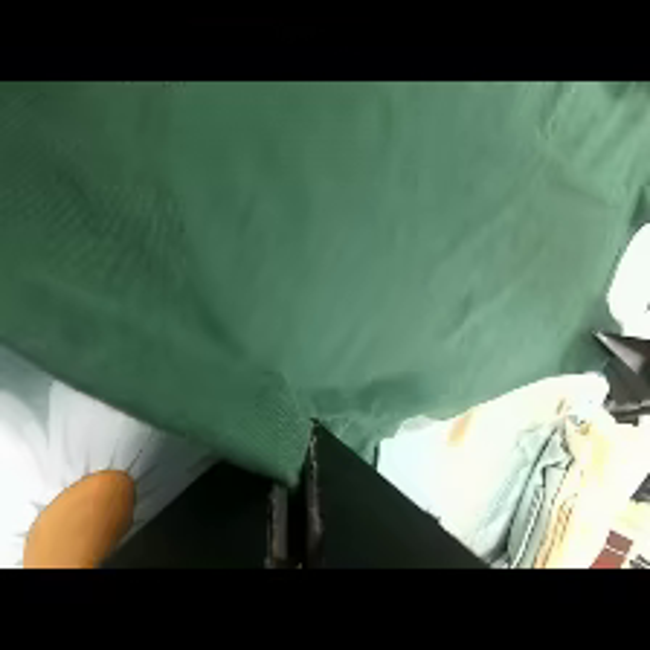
(1) Estimate how far from the lens the point at column 68, row 474 is. Reply in plain English.
Solution: Roughly 7.4 inches from the viewpoint.
(2) From this vantage point, how far off is the point at column 27, row 404? Reply in plain English.
Solution: Estimated at 6.6 inches.
(3) Which lies at the greater depth: the point at column 616, row 468 or the point at column 488, row 486? Reply in plain English.
Solution: That's the point at column 616, row 468.
(4) What is the distance between the camera and the point at column 625, row 465? Reply in plain English.
Solution: I'd say 30.9 inches.
(5) What's the depth of the point at column 422, row 433 in this frame? Reply in plain English.
Solution: It's 16.1 inches away.
